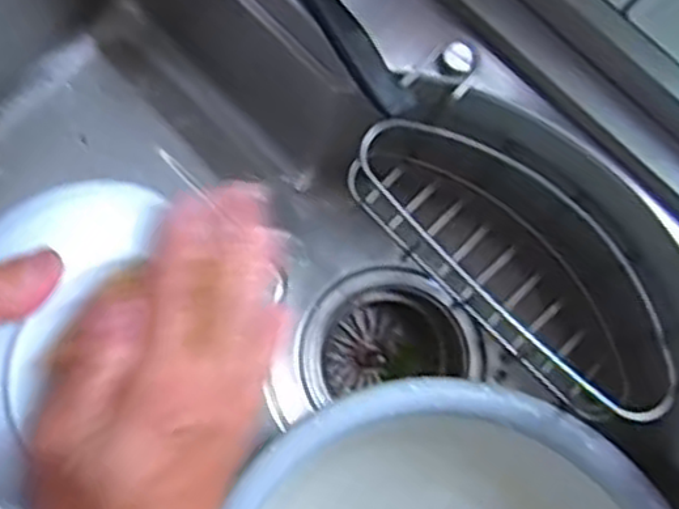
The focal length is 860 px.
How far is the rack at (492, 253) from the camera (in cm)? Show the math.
Opposite edges: (379, 121), (672, 409)
True size ≈ 26.2 cm
Size in the image = √((672 - 379)² + (409 - 121)²) = 411 px
Distance from the camera = focal length · true size / size in the image = 860 · 26.2 / 411 = 54.8 cm
